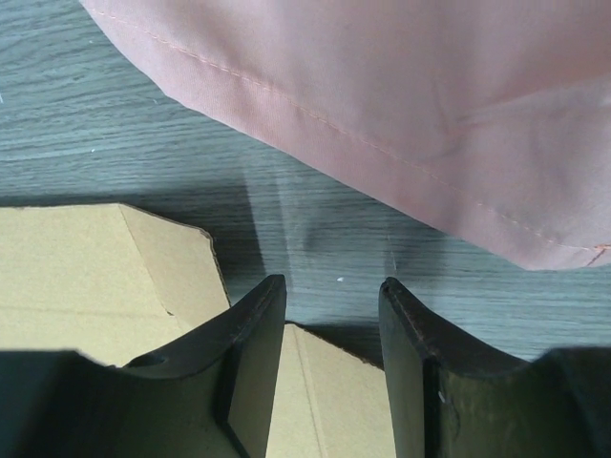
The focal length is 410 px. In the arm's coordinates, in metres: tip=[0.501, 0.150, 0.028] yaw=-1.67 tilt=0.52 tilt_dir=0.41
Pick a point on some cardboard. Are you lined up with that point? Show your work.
Cardboard: pixel (91, 279)
Going straight down, the gripper lands at: (337, 268)
Error right in the picture: about -0.122 m
Error up in the picture: about -0.022 m
Picture right, in the arm's axes = (cos(yaw), sin(yaw)) = (cos(-1.67), sin(-1.67)) = (-0.099, -0.995)
Picture up, in the arm's axes = (-sin(yaw), cos(yaw)) = (0.995, -0.099)
Move = error right * picture right + error up * picture up = -0.122 * (-0.099, -0.995) + (-0.022) * (0.995, -0.099) = (-0.010, 0.124) m
New position = tip + move = (0.501, 0.150) + (-0.010, 0.124) = (0.491, 0.274) m
Length of the move = sqrt((-0.010)^2 + 0.124^2) = 0.124 m
Lined up (within 0.02 m)? 0.124 >= 0.02, so no
